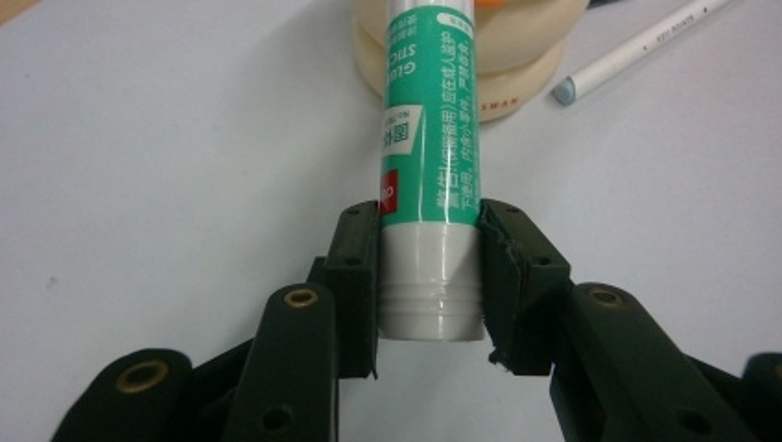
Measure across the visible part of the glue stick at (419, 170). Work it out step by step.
Real size ≈ 2.4 cm
Opposite edges: (382, 170), (478, 170)
Size in pixels = 478 - 382 = 96 px
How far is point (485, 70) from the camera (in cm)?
15.5
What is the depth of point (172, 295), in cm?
16.6
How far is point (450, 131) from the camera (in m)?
0.098
